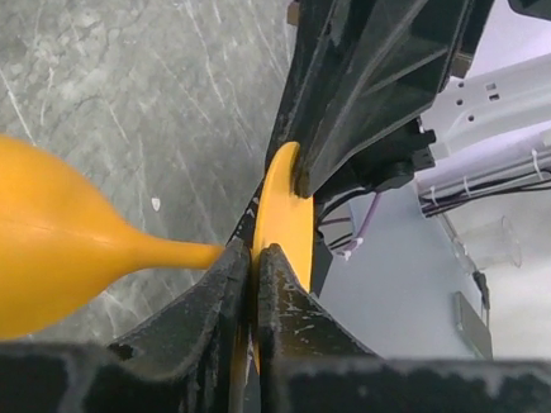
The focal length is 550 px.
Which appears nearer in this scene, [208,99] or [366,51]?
[366,51]

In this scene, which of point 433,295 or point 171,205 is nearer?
point 171,205

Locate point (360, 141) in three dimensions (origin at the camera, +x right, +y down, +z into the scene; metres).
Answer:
(0.030, -0.024, 0.196)

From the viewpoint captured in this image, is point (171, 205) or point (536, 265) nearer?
point (171, 205)

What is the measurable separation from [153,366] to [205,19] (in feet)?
1.704

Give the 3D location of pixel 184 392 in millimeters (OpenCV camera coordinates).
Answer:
(-9, 18, 53)

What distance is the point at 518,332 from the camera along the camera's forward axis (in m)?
1.294

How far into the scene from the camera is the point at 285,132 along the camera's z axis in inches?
6.84

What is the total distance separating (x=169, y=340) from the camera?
8.1 cm

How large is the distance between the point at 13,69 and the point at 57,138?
5.1 cm

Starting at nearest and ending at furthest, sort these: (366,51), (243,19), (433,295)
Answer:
(366,51) < (243,19) < (433,295)

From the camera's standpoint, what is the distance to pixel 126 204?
0.389 meters

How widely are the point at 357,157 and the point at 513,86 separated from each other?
0.153m

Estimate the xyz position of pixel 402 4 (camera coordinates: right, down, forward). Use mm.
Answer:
(38, -60, 161)

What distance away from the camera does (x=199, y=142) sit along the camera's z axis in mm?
477

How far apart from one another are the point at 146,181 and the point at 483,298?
79.0cm

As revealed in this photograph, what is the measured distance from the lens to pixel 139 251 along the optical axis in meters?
0.150

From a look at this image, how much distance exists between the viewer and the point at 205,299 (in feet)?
0.329

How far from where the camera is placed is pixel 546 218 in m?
1.073

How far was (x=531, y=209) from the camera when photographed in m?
1.064

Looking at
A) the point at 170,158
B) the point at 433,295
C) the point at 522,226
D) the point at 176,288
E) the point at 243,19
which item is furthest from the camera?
the point at 522,226

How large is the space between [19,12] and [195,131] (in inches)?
6.58

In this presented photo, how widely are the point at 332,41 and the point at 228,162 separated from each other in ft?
1.116
